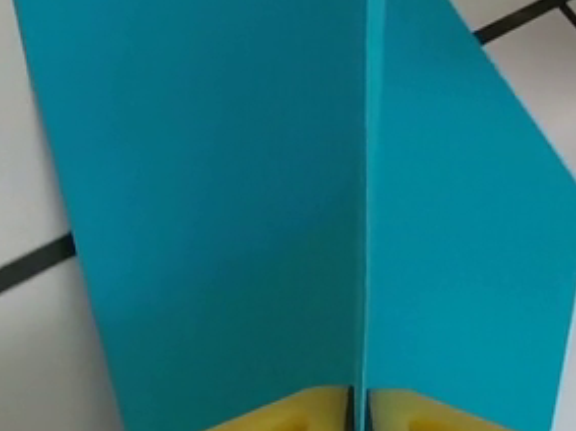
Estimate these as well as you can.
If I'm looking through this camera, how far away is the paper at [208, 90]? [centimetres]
14.8 cm

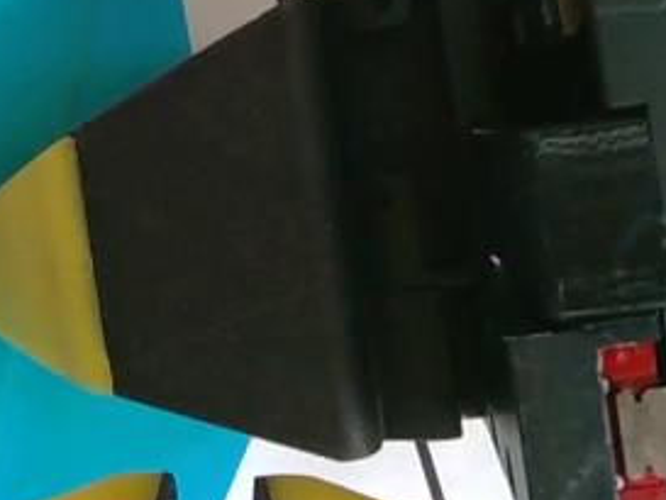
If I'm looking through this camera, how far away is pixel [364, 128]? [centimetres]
12.4 cm

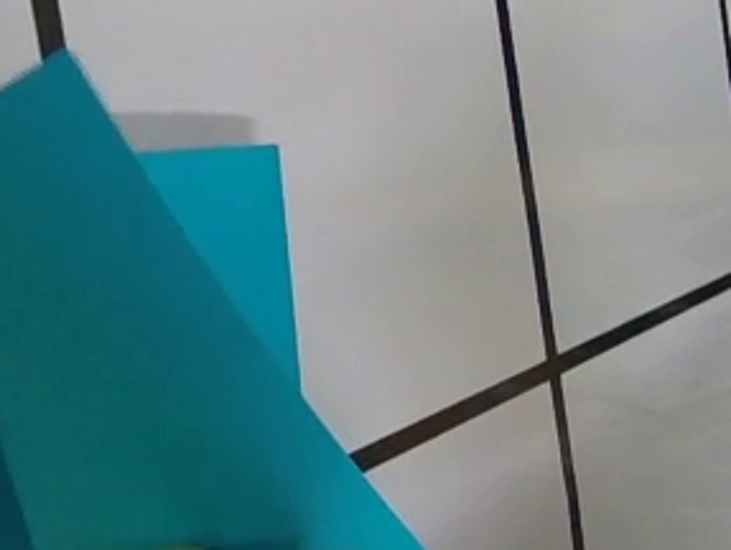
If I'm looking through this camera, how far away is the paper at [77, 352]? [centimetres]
7.8 cm

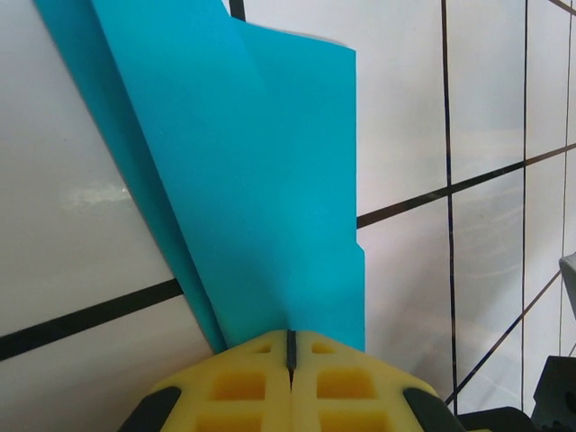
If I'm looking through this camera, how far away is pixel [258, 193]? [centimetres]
8.4 cm

